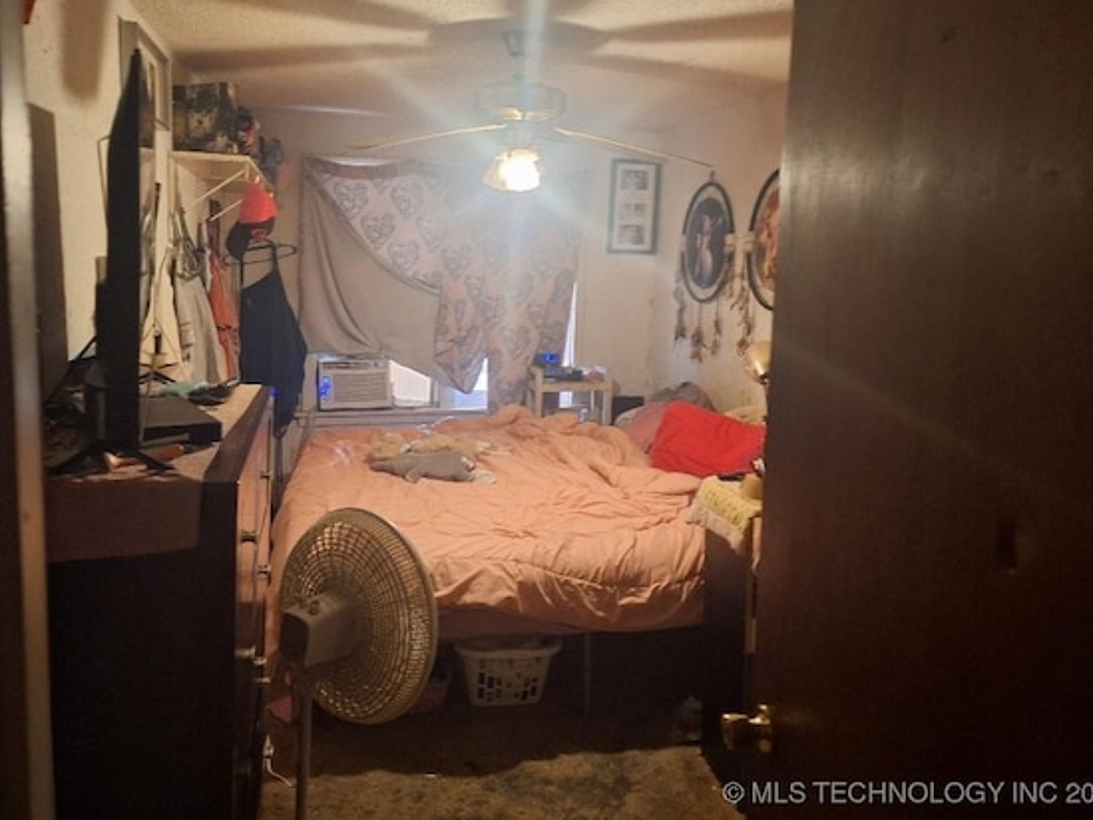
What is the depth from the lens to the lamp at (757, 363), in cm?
202.3
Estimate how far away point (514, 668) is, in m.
2.346
